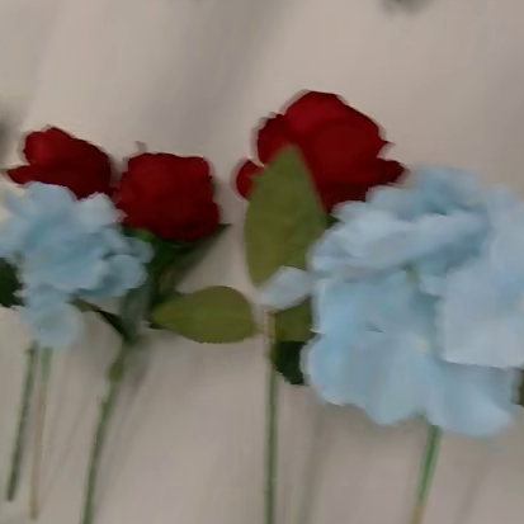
(1) Suppose the left side of the image were blacked out. Would the red flower at column 159, row 194 be hidden?
Solution: yes
(2) With y measured downward from the top of the image, whose center has the lower y number, the blue flower at column 57, row 249 or the red rose at column 343, row 152?
Solution: the red rose
(3) Rotate the picture 90 degrees clockwise. Does the red flower at column 159, row 194 end up above or below the red rose at column 343, row 152?
Solution: above
(4) When the wrist drifts left in the image from above the red rose at column 343, row 152, is it going away from or toward the blue flower at column 57, row 249?
Solution: toward
(5) If a banner gradually covered the image from the bottom up, which of the blue flower at column 57, row 249 or the red rose at column 343, row 152 would be hidden first?
Solution: the blue flower
